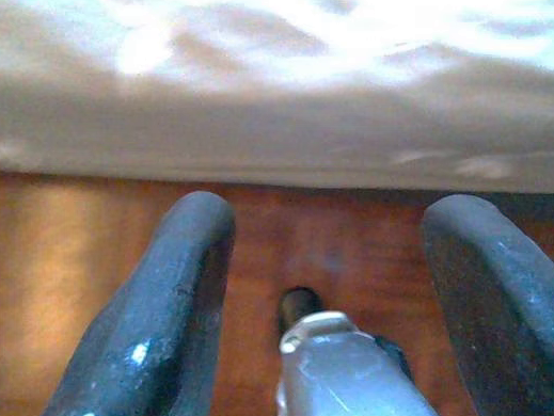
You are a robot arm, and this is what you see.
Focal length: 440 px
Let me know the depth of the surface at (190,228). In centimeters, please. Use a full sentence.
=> Along the camera's viewing axis, the surface at (190,228) is 8.0cm out.
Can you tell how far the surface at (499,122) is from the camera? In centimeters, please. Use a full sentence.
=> The surface at (499,122) has a depth from the camera of 24.9cm.
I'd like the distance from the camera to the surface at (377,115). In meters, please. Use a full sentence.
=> The surface at (377,115) sits 0.261m from the camera.
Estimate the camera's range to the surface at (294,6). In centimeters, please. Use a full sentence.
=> The camera is separated from the surface at (294,6) by 23.7cm.
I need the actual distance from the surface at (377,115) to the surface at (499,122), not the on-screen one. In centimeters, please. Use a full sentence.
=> Taking depth into account, the surface at (377,115) and the surface at (499,122) are 7.2cm apart.
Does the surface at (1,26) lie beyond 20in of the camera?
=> No.
